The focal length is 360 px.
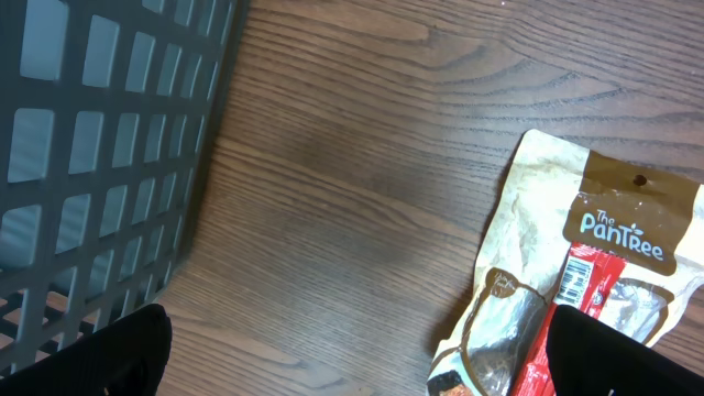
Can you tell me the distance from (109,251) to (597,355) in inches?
8.00

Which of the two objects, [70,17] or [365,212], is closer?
[70,17]

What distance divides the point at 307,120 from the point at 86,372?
0.227m

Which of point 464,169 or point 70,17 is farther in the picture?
point 464,169

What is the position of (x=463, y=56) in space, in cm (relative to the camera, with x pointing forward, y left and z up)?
(24.6, -7.7, 9.8)

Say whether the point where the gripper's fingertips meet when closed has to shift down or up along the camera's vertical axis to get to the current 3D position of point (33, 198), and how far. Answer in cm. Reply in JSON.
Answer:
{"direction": "up", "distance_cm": 3.4}

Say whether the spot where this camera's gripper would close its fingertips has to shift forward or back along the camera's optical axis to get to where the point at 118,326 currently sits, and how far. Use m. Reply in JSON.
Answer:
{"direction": "back", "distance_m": 0.018}

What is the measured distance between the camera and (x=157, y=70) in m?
0.168

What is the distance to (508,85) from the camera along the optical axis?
24.4cm

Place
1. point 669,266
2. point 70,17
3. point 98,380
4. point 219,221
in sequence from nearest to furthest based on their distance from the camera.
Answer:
point 98,380, point 70,17, point 669,266, point 219,221

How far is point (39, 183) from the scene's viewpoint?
0.125m

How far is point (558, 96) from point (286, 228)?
220 mm

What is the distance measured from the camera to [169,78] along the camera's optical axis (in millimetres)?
181

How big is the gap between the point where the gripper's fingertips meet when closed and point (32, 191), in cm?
11.9

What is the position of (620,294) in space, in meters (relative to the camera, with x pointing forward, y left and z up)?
(0.231, -0.175, -0.062)

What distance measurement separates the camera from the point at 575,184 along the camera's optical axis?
23.4 cm

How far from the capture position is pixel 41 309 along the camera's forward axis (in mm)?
143

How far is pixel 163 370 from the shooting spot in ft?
0.303

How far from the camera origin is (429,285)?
0.278m

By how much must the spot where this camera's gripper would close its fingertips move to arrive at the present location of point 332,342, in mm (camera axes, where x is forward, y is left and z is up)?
(206, 16, -88)

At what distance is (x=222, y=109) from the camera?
0.924 feet

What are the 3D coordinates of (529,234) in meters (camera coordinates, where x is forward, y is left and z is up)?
(0.240, -0.119, -0.024)

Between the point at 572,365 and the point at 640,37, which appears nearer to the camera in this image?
the point at 572,365

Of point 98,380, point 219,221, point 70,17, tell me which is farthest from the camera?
point 219,221

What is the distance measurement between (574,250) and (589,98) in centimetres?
10.2

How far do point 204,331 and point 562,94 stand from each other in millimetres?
346

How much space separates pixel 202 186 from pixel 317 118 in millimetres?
112
